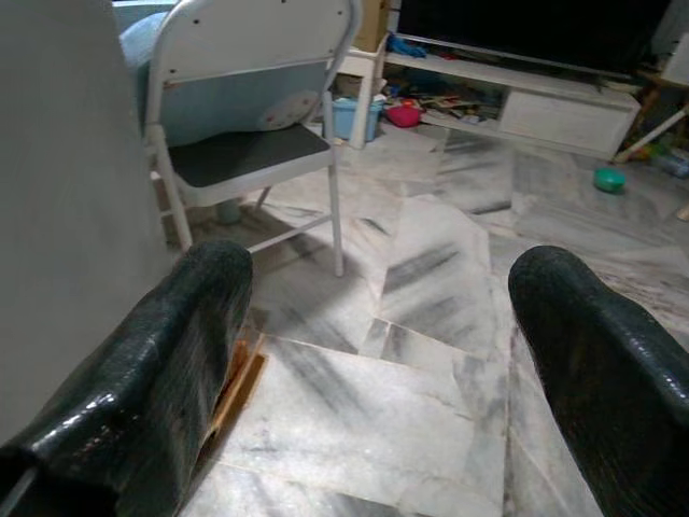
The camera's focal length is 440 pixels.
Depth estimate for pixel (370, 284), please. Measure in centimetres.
~124.2 centimetres
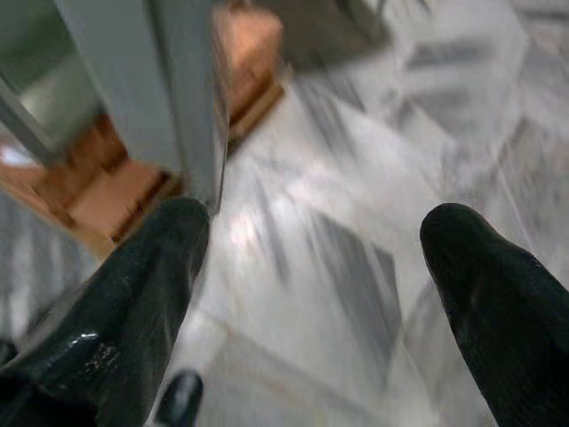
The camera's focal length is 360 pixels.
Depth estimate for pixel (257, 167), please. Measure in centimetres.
~83.9 centimetres
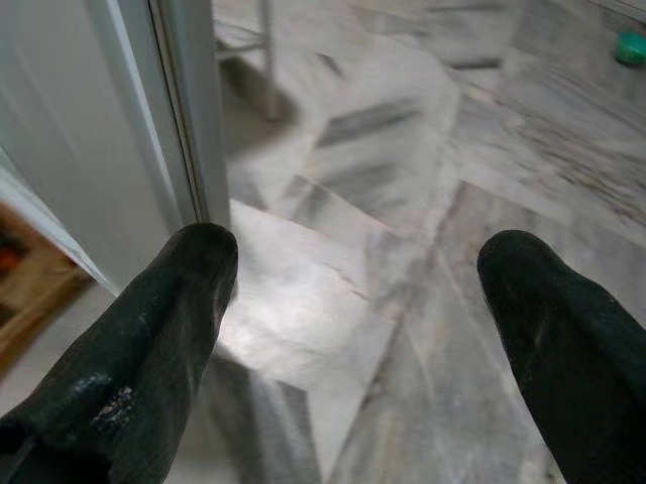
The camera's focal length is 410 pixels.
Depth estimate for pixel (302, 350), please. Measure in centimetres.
~78.0 centimetres
